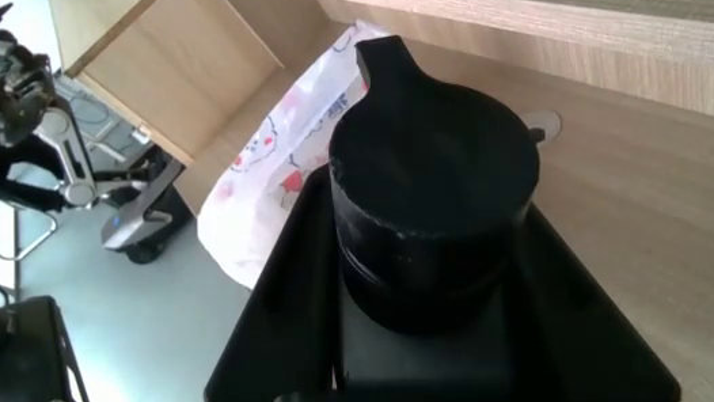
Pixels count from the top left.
estimated depth of point <224, 319>: 67 inches
estimated depth of point <216, 247>: 21 inches
estimated depth of point <130, 53>: 31 inches
estimated depth of point <671, 288>: 14 inches
estimated depth of point <178, 321>: 72 inches
estimated depth of point <323, 11>: 36 inches
